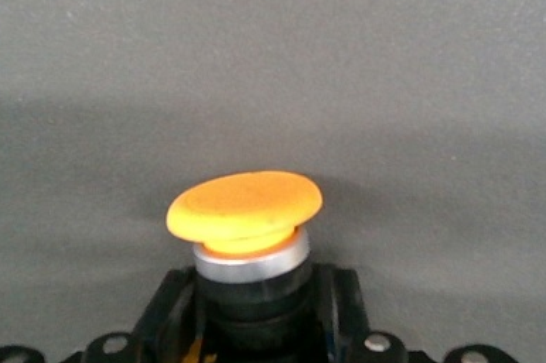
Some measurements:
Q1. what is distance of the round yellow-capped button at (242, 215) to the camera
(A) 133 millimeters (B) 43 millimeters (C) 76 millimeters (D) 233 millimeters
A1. (A)

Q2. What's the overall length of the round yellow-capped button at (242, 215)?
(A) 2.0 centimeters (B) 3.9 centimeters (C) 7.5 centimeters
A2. (B)

